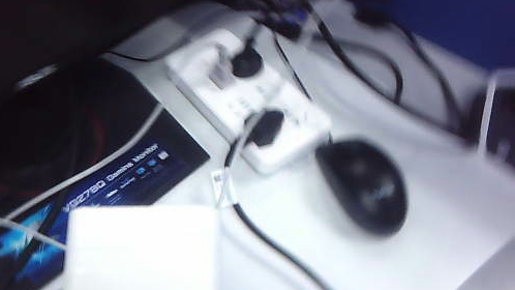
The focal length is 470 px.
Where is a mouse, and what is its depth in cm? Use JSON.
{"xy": [362, 186], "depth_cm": 42.3}
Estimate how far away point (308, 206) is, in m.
0.452
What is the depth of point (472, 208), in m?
0.453
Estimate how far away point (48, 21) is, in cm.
33.3
